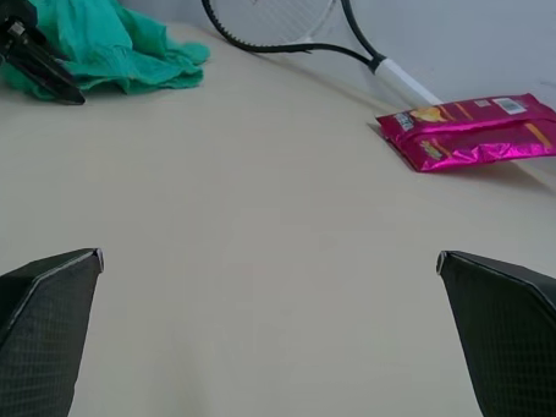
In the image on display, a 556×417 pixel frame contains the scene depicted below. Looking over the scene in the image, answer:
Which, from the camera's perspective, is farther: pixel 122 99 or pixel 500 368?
pixel 122 99

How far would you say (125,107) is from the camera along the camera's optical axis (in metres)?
0.46

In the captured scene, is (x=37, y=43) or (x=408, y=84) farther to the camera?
(x=408, y=84)

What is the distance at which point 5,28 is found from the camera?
15.05 inches

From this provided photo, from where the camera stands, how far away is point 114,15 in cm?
52.9

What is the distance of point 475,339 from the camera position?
0.290 ft

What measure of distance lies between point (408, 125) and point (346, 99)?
13.7 centimetres

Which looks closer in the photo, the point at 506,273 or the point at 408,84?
the point at 506,273

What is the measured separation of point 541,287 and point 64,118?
399mm

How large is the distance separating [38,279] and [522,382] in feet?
0.25

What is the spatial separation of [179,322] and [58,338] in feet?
0.49

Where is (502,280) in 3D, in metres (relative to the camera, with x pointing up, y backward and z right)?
(-0.012, -0.080, 0.036)

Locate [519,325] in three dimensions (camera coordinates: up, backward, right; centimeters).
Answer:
(-1.8, -7.4, 3.7)

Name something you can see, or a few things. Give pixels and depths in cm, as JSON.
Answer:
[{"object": "pink packet", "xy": [483, 131], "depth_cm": 58.9}, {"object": "racket", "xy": [281, 3], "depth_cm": 81.3}]

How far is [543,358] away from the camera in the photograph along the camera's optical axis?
69mm

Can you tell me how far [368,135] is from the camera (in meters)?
0.59

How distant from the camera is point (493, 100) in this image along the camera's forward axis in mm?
650

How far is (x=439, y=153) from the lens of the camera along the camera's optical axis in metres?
0.54
